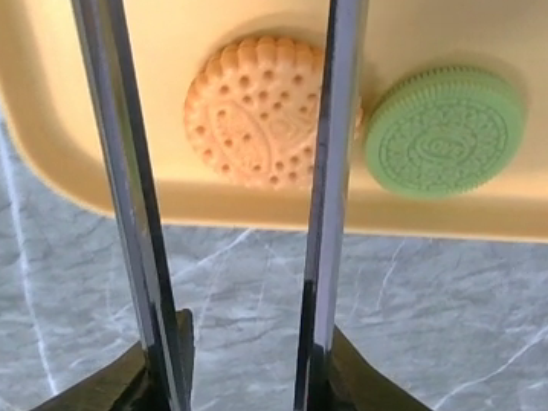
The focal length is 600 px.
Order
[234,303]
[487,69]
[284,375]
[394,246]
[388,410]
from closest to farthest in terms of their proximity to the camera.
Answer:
[388,410] < [487,69] < [394,246] < [234,303] < [284,375]

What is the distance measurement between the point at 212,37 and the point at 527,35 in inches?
3.11

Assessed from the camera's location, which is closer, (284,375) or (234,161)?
(234,161)

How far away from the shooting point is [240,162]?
0.172 metres

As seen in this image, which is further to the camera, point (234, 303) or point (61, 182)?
point (234, 303)

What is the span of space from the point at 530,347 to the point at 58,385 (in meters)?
0.246

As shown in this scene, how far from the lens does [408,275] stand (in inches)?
9.37

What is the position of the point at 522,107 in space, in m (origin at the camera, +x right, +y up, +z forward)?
(0.067, 0.026, 0.165)

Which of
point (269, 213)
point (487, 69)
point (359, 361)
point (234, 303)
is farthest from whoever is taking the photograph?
point (234, 303)

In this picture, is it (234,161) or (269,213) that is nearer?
(234,161)

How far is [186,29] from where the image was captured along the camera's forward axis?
0.504 feet

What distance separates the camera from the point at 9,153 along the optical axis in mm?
191

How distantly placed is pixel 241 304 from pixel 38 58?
13.5cm

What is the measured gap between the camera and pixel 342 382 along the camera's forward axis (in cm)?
9.5

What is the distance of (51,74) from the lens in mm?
163

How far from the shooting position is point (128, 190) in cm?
8.4

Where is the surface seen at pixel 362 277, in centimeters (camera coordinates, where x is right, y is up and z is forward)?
(3.5, -2.9, 23.9)

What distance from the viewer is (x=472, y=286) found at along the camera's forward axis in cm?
24.3

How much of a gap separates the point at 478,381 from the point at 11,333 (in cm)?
23.7

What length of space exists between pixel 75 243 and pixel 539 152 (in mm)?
164

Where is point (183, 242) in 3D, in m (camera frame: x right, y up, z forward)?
(-0.034, -0.014, 0.224)

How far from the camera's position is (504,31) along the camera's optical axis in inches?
6.02

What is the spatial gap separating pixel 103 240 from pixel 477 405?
235 mm
